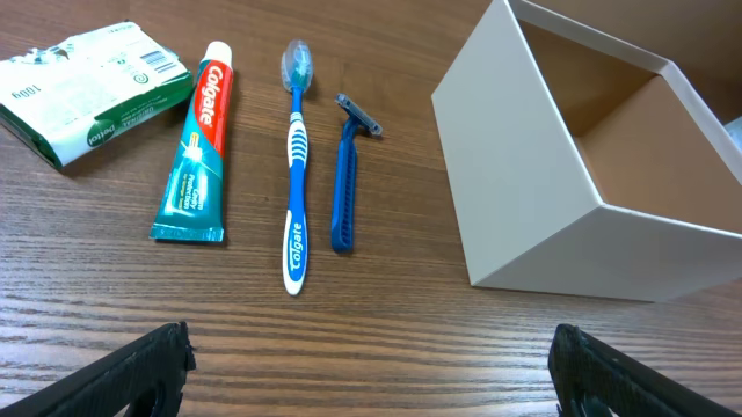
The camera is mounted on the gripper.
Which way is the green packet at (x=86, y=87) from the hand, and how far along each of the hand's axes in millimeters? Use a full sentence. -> In gripper coordinates, the offset from the fingertips to the green packet at (x=86, y=87) is 145 millimetres to the left, 45 millimetres up and 126 millimetres forward.
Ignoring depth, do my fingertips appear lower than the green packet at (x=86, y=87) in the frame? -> Yes.
